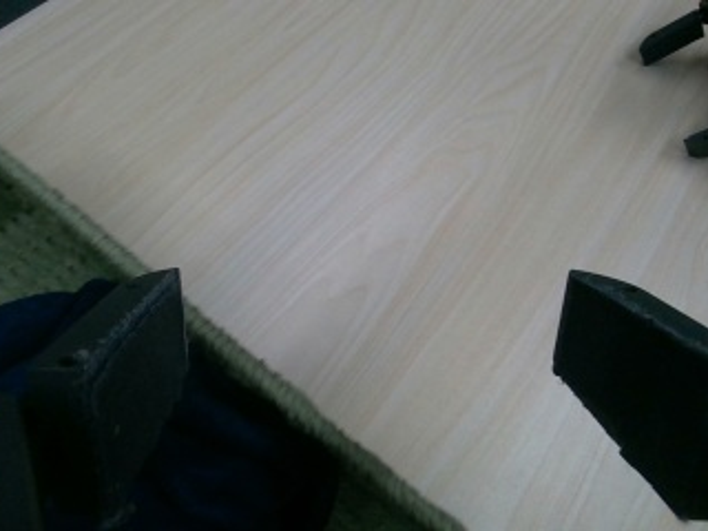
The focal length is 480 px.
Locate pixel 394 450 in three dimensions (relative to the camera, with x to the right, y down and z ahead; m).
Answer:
(0.021, 0.097, 0.252)

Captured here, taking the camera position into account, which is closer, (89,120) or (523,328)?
(523,328)

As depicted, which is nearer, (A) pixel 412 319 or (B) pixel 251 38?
(A) pixel 412 319

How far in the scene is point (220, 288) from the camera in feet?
0.933

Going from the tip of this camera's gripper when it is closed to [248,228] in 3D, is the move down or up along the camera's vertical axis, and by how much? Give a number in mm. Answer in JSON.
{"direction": "up", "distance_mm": 31}

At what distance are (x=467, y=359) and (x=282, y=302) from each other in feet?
0.367

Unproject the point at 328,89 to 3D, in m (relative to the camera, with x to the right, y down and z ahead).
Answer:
(-0.019, -0.132, 0.359)

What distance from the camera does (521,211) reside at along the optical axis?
0.321 m

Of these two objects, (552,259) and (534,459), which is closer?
(534,459)

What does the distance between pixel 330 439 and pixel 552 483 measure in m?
0.167

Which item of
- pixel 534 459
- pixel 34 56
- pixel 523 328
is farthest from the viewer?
pixel 34 56

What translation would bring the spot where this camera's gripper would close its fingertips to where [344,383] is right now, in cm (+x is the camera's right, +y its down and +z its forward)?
(-1.0, 5.8, 15.1)

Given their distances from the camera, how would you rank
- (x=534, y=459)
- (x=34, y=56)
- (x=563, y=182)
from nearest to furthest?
(x=534, y=459) → (x=563, y=182) → (x=34, y=56)

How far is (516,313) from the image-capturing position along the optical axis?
0.290m

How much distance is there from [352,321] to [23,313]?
16.5 centimetres

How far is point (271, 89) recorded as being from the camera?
35.6 centimetres

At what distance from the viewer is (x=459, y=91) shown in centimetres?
36.6

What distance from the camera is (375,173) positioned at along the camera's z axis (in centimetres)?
32.7

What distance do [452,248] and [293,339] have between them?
0.376 feet

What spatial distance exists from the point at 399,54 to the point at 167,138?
0.191 m

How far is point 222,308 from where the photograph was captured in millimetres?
279

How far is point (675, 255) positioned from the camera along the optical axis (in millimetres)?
315

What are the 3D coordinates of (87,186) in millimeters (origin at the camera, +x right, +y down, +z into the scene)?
(-179, -53, 313)

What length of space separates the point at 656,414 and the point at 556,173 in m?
0.292

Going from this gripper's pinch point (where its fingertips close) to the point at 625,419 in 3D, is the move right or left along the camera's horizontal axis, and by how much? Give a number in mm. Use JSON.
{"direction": "right", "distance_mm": 41}

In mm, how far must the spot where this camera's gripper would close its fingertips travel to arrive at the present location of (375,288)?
177

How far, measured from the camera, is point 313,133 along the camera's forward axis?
339 millimetres
